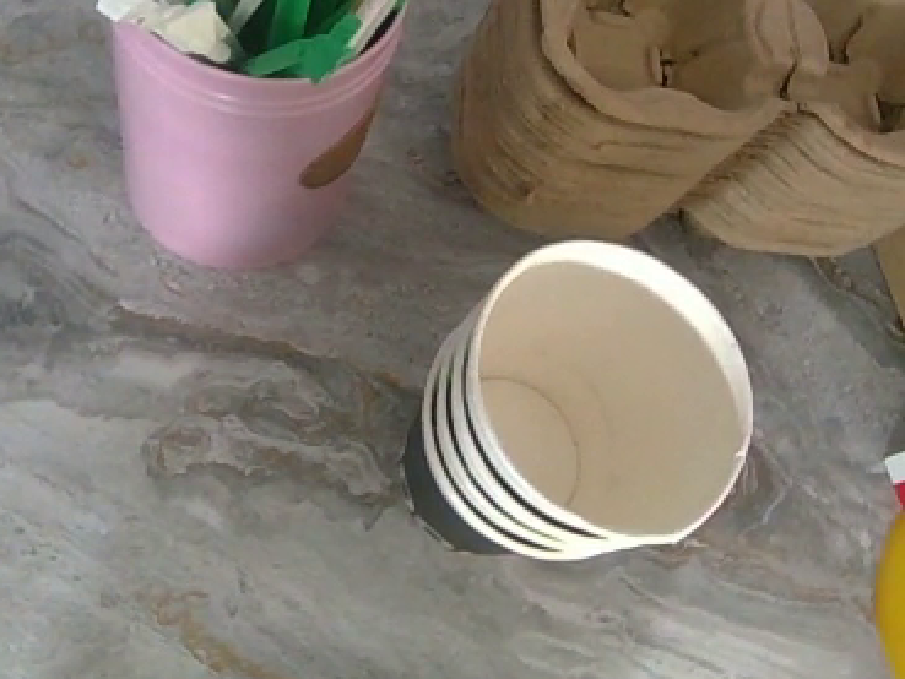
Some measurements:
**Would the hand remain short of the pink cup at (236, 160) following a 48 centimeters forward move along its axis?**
No.

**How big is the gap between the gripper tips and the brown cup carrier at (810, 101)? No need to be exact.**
33 centimeters.

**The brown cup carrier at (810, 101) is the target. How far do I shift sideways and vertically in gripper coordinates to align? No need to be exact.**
Right: 16 centimeters and down: 5 centimeters.

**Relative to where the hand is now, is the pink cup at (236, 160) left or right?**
Left.

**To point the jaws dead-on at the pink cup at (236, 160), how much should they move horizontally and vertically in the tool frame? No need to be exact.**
Left: 6 centimeters and down: 6 centimeters.

